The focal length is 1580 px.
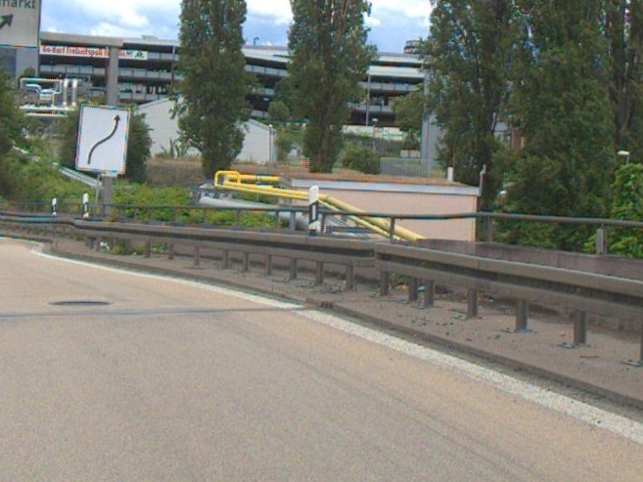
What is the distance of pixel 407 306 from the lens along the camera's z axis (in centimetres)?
1770

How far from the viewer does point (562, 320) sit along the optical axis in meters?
16.2

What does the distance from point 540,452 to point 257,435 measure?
5.56 ft

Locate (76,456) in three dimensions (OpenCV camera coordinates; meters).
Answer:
(-1.36, 1.13, 8.73)

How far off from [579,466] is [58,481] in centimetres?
272

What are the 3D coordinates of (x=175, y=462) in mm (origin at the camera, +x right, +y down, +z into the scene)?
(-791, 1145, 8586)

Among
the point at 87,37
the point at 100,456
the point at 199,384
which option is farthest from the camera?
the point at 87,37

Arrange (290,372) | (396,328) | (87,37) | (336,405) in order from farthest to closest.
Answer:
(87,37) > (396,328) > (290,372) > (336,405)

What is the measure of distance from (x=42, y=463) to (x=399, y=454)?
195cm

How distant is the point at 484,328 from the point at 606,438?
590cm

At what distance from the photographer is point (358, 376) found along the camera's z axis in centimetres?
1220

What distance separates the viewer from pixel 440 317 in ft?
54.0

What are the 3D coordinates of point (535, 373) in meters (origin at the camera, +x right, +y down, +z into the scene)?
(1.65, 0.98, 12.38)

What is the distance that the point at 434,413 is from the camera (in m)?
10.4

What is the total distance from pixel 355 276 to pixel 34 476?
15663 mm

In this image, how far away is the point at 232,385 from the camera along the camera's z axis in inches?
463

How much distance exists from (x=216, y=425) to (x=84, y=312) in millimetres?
8164

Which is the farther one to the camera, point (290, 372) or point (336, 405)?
point (290, 372)

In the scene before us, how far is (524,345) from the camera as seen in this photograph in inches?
542

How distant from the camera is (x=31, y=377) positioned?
12.0 metres

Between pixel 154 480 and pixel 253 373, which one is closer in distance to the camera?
pixel 154 480

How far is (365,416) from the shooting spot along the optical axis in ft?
33.4

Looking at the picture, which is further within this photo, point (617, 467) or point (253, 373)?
point (253, 373)
